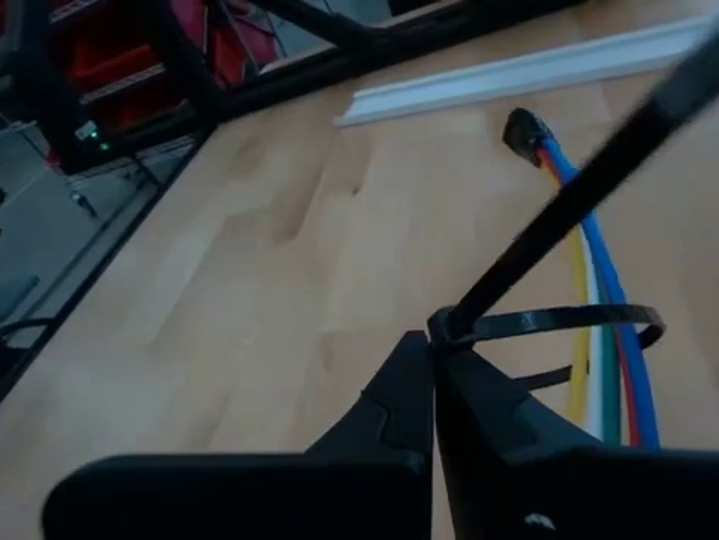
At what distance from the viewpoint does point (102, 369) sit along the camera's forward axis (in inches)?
13.45

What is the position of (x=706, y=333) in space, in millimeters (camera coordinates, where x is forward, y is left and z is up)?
(189, -139, -25)

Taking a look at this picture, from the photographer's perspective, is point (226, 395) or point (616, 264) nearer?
point (616, 264)

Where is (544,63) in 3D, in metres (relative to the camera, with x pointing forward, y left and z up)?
(0.391, -0.150, 0.167)

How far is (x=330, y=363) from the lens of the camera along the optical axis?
26.0cm

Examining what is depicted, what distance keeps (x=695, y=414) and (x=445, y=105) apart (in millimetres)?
319

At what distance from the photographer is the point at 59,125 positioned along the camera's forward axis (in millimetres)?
679

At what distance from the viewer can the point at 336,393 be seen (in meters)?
0.243

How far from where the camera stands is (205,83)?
0.588 meters

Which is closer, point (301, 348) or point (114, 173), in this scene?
point (301, 348)

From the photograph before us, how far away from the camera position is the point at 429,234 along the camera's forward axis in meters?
0.304

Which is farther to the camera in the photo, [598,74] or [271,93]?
[271,93]

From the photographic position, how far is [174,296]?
1.225ft

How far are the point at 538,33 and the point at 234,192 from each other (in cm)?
32.0

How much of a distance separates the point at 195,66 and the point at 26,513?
0.481 m

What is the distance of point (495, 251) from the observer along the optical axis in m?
0.269

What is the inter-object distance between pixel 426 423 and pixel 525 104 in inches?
14.09
